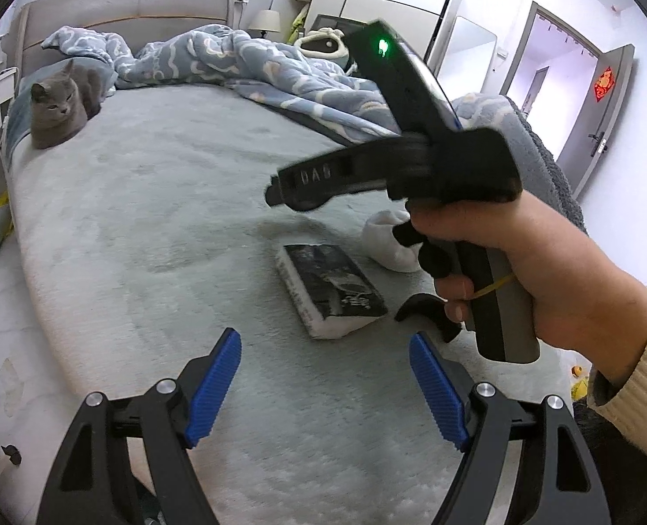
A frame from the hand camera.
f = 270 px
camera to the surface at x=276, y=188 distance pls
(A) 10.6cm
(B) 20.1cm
B
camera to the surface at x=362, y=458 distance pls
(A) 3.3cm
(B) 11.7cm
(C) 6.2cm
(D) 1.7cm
B
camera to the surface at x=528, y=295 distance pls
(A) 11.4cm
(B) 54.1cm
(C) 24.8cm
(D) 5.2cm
A
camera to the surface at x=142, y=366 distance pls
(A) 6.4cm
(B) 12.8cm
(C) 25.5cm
B
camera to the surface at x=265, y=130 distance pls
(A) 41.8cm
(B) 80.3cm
A
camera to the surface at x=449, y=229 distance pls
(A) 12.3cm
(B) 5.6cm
A
